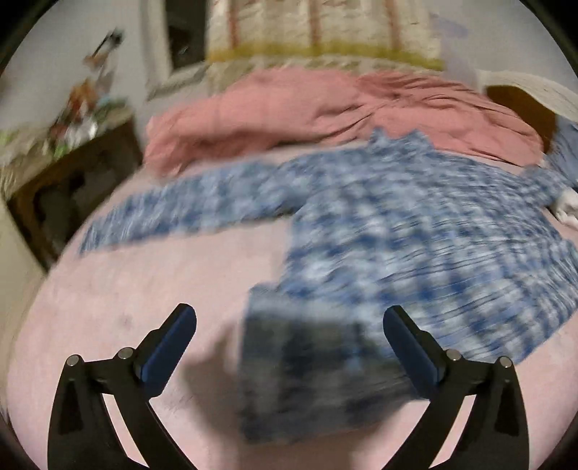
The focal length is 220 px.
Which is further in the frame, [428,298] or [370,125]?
[370,125]

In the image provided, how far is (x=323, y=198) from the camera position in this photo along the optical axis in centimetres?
33.2

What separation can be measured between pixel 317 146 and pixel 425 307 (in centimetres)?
49.8

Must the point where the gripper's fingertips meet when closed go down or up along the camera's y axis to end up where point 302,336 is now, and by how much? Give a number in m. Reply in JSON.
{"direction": "down", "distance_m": 0.038}

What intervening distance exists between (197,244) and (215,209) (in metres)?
0.076

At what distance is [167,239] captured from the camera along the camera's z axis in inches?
11.71

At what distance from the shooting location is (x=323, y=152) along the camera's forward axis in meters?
0.504

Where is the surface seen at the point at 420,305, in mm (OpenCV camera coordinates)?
(126, 60, 178)

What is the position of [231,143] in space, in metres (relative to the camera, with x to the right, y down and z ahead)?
(-0.148, -0.255, 0.526)

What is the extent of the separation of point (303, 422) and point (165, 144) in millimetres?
586

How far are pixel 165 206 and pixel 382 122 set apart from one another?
62.3 cm

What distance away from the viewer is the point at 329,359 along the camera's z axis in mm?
147

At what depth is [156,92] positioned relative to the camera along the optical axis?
92.9cm

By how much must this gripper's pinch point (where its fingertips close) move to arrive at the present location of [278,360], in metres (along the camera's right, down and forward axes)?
(-0.006, 0.051, 0.014)

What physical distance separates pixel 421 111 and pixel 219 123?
24.33 inches

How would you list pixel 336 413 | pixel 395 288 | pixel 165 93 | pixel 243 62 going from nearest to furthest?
1. pixel 336 413
2. pixel 395 288
3. pixel 243 62
4. pixel 165 93

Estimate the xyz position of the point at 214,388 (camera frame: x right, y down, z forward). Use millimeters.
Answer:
(-57, 115, 140)

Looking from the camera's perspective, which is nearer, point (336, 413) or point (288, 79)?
point (336, 413)

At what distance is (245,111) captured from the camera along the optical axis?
45.8 centimetres

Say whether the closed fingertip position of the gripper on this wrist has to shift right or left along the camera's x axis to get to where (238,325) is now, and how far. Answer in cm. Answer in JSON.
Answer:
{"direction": "left", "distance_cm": 4.4}

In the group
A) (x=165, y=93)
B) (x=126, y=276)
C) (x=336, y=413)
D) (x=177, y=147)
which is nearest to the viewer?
(x=336, y=413)

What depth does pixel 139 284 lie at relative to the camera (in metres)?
0.230

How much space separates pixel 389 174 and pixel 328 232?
0.231 m

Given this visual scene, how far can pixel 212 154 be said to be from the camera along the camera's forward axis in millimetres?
548

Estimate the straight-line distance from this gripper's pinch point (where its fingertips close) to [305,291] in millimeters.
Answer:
77

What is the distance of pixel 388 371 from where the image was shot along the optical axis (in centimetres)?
13.5

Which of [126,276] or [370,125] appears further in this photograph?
[370,125]
